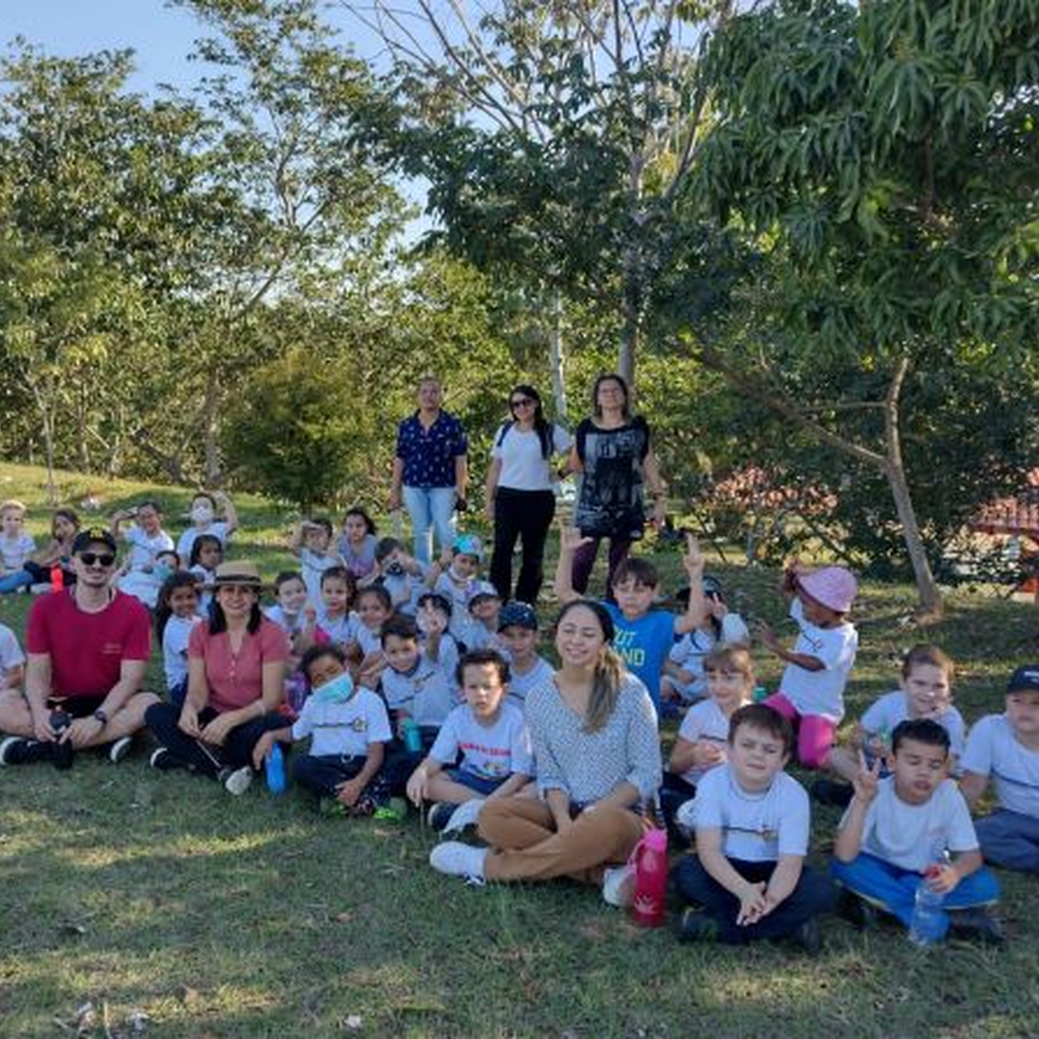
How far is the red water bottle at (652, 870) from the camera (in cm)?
398.0
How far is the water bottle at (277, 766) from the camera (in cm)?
530.1
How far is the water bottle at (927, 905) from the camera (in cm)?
388.7
